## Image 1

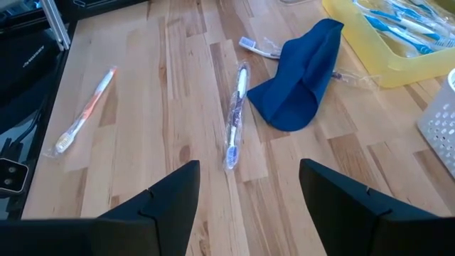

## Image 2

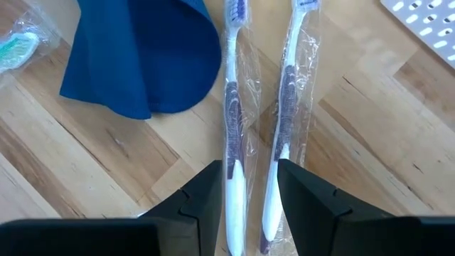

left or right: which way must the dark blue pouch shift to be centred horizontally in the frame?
Right
